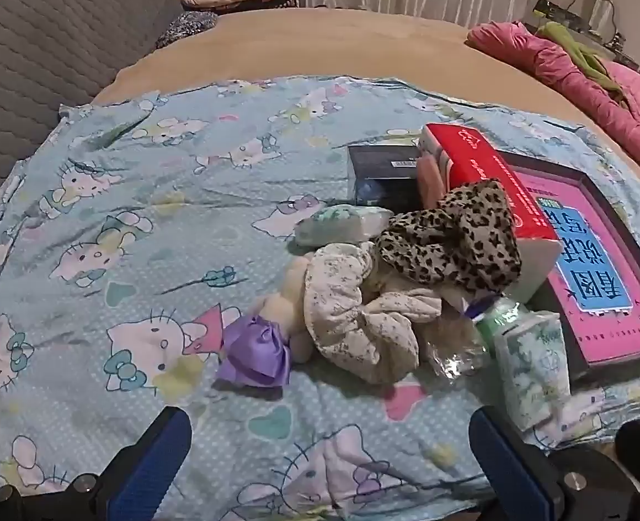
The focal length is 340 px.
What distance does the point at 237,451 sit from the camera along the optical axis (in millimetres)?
193

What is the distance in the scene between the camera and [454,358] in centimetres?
21.4

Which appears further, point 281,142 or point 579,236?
point 281,142

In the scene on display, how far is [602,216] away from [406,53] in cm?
70.1

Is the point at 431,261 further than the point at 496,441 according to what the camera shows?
Yes

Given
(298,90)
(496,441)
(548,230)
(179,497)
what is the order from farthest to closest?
(298,90)
(548,230)
(179,497)
(496,441)

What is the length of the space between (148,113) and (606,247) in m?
0.754

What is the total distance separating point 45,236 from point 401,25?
57.61 inches

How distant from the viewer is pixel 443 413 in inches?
8.37

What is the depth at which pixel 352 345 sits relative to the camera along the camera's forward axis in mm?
207

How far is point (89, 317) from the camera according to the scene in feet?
0.815

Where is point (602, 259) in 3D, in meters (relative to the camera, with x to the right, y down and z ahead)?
(0.357, -0.018, 0.321)

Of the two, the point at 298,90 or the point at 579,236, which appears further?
the point at 298,90

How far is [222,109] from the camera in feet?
1.722

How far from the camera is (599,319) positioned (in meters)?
0.261

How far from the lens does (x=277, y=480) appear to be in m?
0.186

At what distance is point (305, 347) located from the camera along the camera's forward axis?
0.740 ft

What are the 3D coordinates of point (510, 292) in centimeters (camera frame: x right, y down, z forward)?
(16.2, 2.3, 25.6)

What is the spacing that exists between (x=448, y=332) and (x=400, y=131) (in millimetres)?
365

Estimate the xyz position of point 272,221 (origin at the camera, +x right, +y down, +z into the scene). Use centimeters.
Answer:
(-4.7, -4.0, 34.0)

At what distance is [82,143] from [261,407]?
477 millimetres

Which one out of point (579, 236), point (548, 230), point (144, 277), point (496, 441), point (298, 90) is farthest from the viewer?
point (298, 90)

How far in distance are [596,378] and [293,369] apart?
10.77 inches
